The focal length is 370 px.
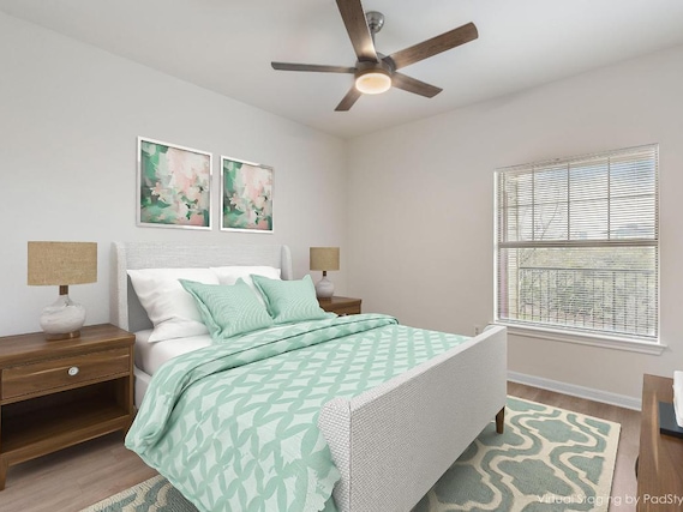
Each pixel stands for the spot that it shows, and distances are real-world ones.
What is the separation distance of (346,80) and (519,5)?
1.42 metres

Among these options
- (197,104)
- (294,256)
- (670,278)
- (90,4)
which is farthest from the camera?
(294,256)

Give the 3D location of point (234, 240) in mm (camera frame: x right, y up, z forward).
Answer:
(-1027, 149, 3599)

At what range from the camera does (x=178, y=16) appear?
234 centimetres

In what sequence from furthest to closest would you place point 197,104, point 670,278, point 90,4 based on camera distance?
point 197,104 → point 670,278 → point 90,4

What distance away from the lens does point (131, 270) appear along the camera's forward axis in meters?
2.79

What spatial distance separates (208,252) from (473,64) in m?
2.67

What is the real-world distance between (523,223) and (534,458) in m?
2.06

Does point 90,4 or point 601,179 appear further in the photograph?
point 601,179

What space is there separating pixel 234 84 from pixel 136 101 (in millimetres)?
798

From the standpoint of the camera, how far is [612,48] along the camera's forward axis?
2638 mm

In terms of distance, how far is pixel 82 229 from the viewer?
2669mm

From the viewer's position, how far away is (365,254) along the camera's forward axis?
4607 mm

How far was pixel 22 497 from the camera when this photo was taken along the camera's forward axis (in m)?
1.85

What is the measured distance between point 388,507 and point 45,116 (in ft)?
9.97

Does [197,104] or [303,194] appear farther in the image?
[303,194]

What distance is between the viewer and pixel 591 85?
2.96 metres

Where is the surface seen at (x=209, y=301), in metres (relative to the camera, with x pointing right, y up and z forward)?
(-0.87, -0.30, 2.48)

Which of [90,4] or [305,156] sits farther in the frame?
[305,156]

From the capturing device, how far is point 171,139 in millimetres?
3124

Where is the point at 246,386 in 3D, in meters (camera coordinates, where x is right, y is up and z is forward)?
(-0.40, -0.55, 1.57)

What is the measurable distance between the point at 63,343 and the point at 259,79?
2.41m

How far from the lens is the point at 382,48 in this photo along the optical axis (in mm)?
2668
